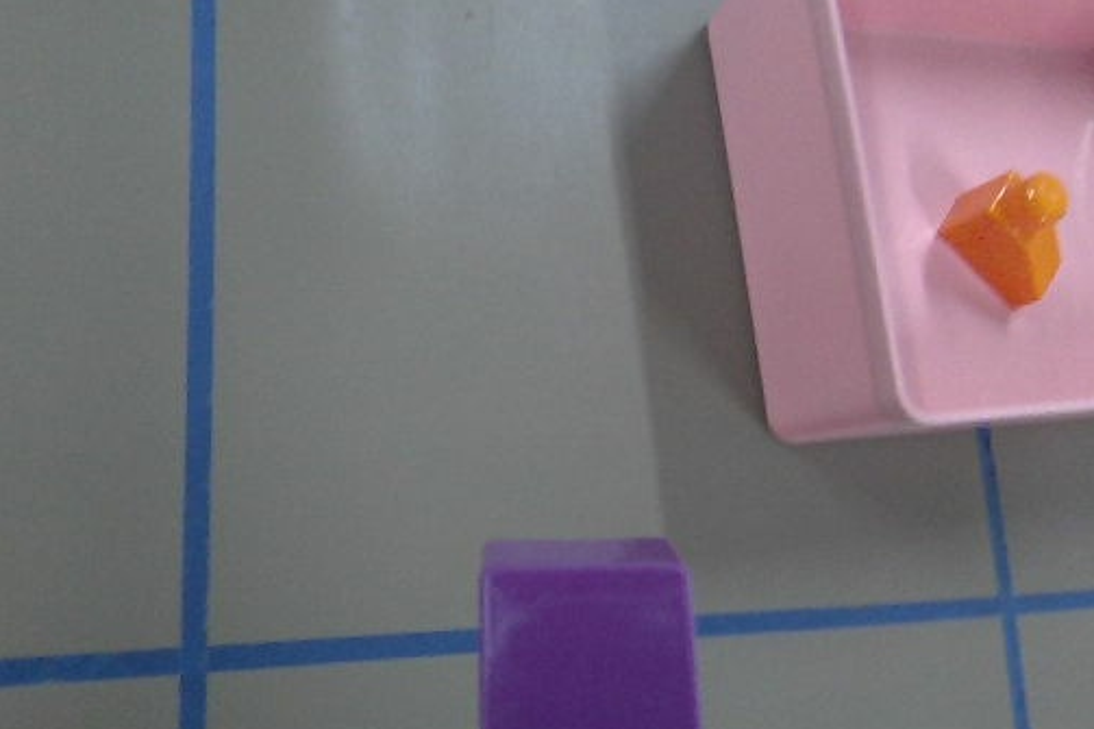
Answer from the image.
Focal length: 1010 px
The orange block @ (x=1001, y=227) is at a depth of 0.52 meters.
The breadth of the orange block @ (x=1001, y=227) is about 0.06 meters.
